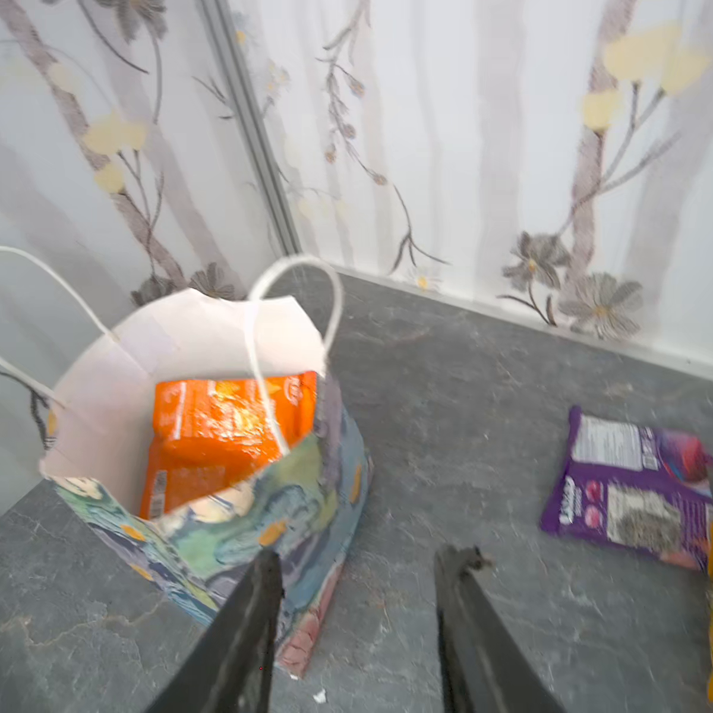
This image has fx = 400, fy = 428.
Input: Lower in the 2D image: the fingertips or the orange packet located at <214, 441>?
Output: the fingertips
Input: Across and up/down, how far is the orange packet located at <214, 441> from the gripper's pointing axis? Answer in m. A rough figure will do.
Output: 0.11 m to the left; 0.13 m down
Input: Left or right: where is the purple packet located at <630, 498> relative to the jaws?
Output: right
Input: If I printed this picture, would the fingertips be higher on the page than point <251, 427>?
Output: no
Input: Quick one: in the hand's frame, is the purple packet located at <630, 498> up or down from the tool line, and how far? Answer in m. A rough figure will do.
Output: 0.21 m down
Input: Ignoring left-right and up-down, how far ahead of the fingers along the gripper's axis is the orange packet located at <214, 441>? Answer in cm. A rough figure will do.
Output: ~20 cm
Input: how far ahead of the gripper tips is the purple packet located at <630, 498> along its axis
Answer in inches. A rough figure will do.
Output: ~9 in
